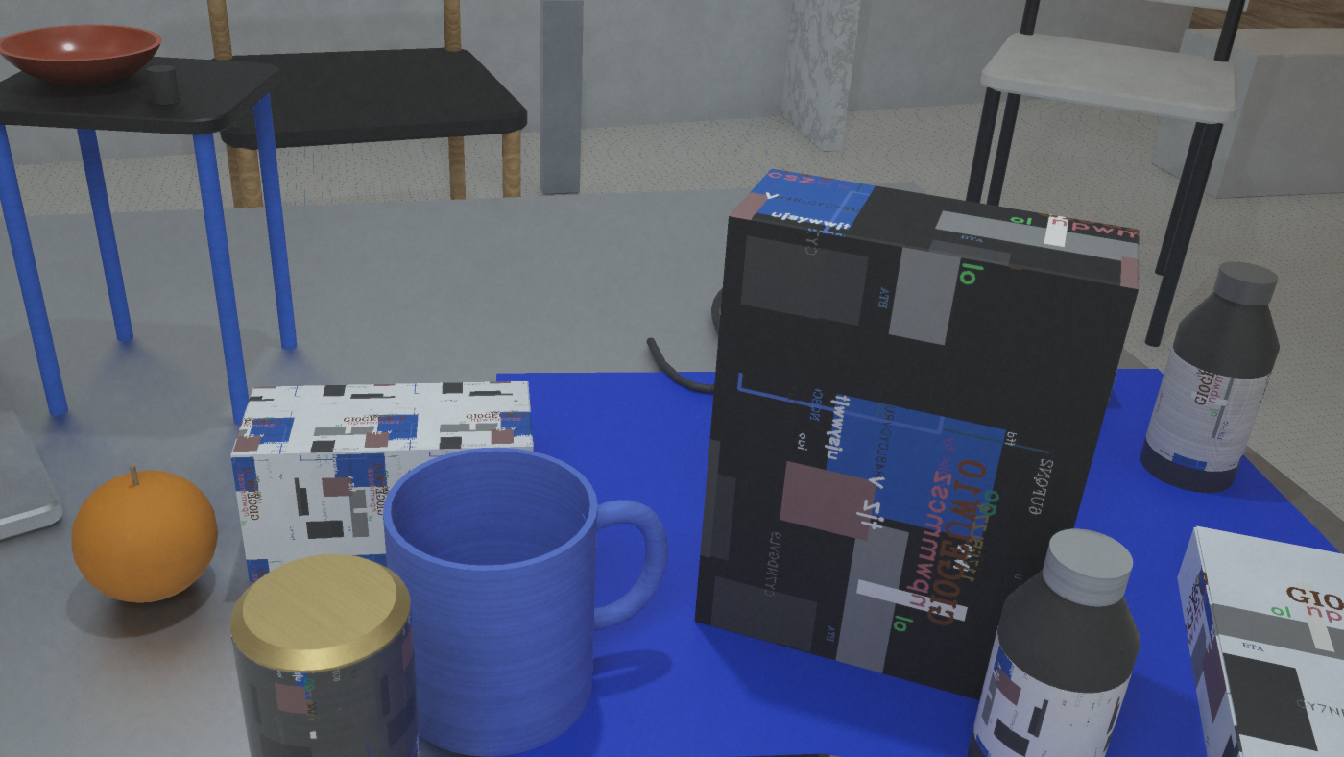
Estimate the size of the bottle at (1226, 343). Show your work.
Real size: about 13.3 cm
Opposite edges: (1179, 487), (1253, 264)
Size in the image = sqrt((1253 - 1179)^2 + (487 - 264)^2) = 235 px
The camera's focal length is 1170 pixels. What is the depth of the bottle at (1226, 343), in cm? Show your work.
Depth = focal length * real size / size in the image = 1170 * 13.3 / 235 = 66.2 cm
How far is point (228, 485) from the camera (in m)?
0.636
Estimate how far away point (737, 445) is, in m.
0.506
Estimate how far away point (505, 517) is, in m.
0.521
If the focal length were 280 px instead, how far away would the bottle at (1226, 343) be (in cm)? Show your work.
Depth = focal length * real size / size in the image = 280 * 13.3 / 235 = 15.8 cm
